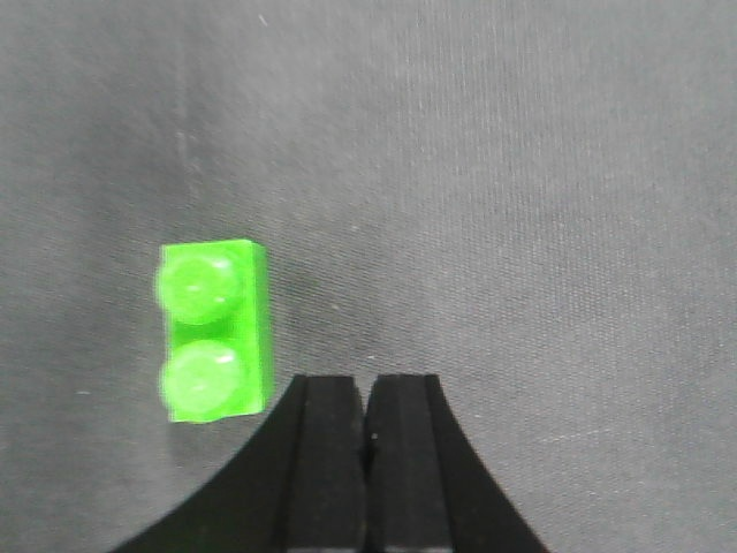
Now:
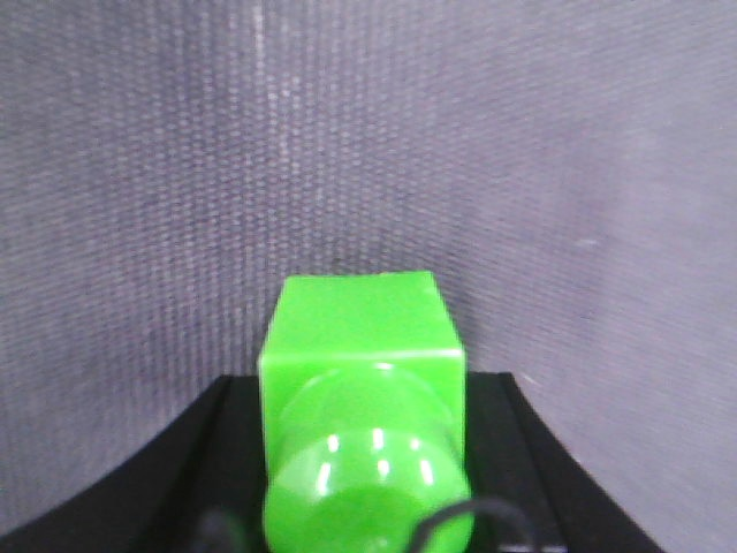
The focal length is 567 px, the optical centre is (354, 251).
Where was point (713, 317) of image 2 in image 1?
[428, 250]
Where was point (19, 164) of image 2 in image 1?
[89, 196]
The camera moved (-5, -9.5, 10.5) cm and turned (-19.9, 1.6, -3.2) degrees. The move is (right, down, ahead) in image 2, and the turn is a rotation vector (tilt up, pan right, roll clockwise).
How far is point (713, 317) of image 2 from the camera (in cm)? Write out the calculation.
Same point in image 1: (428, 250)
Lens distortion: small
With the camera's turn undone = (428, 250) rotated by (19.9, -1.6, 3.2) degrees = (422, 49)
Disparity in x = 422 - 713 = -291 px
Pixels from centre = 422 - 354 = 68 px
Depth = (focal length · move right - pixels from centre · move ahead) / disparity = (567 · (-5) - 68 · 10.5) / (-291) = (-2835 - 714) / (-291) = -3549 / (-291) = 12.2 cm
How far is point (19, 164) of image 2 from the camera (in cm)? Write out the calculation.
Same point in image 1: (89, 196)
Lens distortion: small
With the camera's turn undone = (89, 196) rotated by (19.9, -1.6, 3.2) degrees = (49, -39)
Disparity in y = -39 - 164 = -203 px
Pixels from centre = -39 - 251 = -290 px
Depth = (focal length · move down - pixels from centre · move ahead) / disparity = (567 · (-9.5) - (-290) · 10.5) / (-203) = (-5386.5 - (-3045)) / (-203) = -2341.5 / (-203) = 11.5 cm
